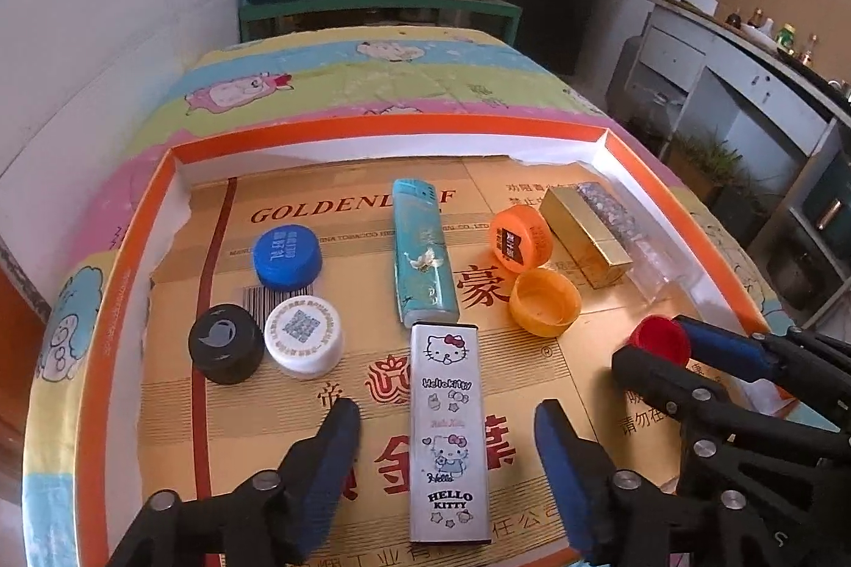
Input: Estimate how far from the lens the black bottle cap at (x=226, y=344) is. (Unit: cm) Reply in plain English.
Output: I'd estimate 11.7 cm.
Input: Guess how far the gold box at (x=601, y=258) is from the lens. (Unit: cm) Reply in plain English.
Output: Around 17.1 cm.
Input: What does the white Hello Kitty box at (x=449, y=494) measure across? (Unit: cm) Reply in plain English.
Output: I'd put it at 2.4 cm.
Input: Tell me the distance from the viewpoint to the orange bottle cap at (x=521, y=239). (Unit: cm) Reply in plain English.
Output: Approximately 15.8 cm.
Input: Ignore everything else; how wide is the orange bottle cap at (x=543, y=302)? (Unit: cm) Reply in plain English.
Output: I'd say 3.0 cm.
